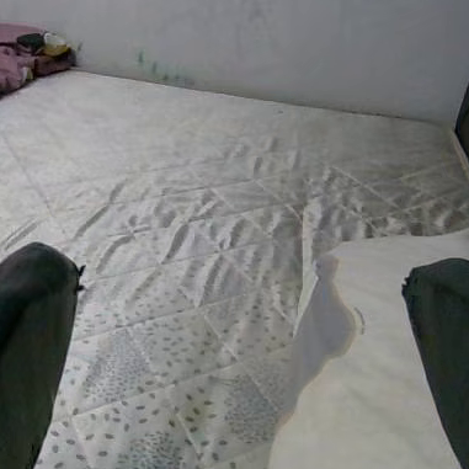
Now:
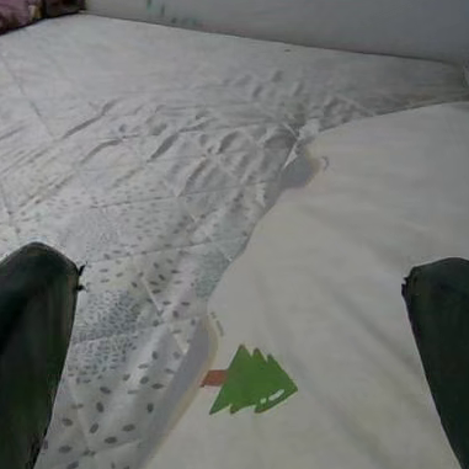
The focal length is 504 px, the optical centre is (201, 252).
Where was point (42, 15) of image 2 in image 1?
[34, 75]
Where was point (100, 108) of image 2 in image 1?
[107, 195]
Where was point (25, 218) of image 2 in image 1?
hidden
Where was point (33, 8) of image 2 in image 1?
[26, 69]
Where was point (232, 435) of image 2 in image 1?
out of view
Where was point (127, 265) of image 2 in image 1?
[161, 399]
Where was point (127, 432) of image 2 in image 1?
out of view
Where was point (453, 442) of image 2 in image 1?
on the gripper
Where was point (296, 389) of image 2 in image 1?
out of view
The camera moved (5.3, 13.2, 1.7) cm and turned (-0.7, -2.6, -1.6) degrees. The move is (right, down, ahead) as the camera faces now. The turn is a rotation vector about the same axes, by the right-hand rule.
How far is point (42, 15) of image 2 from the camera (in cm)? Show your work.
In image 1: (34, 75)
Lens distortion: small
With the camera's turn undone = (34, 75) rotated by (0.7, 2.6, 1.6) degrees = (63, 66)
Shift in y = 66 − 15 = 51 px
Pixels from centre = 66 − 252 = -186 px
Depth = (focal length × move down − pixels from centre × move ahead) / shift = (504 × 13.2 − (-186) × 1.7) / 51 = (6652.8 − (-316.2)) / 51 = 6969 / 51 = 136.6 cm
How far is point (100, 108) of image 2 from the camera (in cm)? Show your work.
In image 1: (107, 195)
Lens distortion: small
With the camera's turn undone = (107, 195) rotated by (0.7, 2.6, 1.6) degrees = (132, 187)
Shift in y = 187 − 108 = 79 px
Pixels from centre = 187 − 252 = -65 px
Depth = (focal length × move down − pixels from centre × move ahead) / shift = (504 × 13.2 − (-65) × 1.7) / 79 = (6652.8 − (-110.5)) / 79 = 6763.3 / 79 = 85.6 cm
